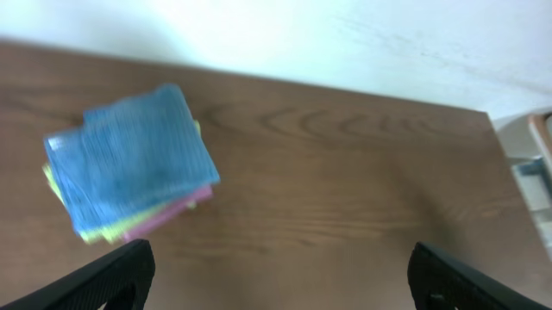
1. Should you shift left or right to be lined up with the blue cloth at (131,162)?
left
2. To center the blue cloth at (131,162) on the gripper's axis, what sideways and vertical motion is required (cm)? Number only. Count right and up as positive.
(-16.5, -7.3)
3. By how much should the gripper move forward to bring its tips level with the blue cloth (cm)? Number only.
20.7
